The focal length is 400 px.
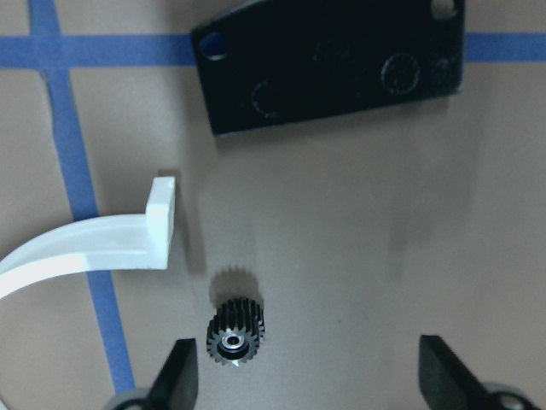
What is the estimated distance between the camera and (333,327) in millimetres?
190

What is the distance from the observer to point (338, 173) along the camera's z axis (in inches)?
6.21

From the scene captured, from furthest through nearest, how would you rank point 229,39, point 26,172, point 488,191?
point 488,191 → point 26,172 → point 229,39

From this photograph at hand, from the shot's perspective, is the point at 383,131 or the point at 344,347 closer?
the point at 383,131

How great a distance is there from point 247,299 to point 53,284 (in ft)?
0.27

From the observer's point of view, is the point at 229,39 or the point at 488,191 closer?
the point at 229,39

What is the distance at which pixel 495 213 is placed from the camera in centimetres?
17.3

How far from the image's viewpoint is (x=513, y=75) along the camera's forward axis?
148 mm

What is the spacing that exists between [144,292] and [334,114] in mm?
110

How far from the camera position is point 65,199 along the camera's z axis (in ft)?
0.50

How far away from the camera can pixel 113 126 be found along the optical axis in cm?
14.2

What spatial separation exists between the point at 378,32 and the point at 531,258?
0.13m

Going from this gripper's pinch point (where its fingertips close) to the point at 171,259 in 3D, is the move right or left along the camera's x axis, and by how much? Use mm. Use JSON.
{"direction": "left", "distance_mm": 56}

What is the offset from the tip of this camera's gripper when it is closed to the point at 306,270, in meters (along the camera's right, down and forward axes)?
(0.001, -0.029, 0.015)

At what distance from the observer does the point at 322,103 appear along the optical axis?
0.14 meters

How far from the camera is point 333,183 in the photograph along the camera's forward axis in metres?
0.16

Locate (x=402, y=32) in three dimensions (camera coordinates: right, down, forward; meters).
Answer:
(0.041, -0.056, 0.128)

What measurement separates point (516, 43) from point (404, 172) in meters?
0.06

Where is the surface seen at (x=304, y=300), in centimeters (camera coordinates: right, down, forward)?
(1.3, 4.3, 18.2)

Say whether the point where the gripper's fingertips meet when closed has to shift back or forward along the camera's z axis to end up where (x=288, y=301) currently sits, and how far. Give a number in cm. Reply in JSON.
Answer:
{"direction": "forward", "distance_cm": 2.1}

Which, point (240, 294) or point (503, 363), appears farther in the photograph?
point (503, 363)

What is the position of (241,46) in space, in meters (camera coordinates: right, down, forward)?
(-0.011, -0.051, 0.126)

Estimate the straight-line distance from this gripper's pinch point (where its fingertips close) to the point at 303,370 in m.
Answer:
0.05

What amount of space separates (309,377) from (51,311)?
0.13m

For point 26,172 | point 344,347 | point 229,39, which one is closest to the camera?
point 229,39

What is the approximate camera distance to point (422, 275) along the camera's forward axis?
0.599ft

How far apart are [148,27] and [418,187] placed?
0.386 feet
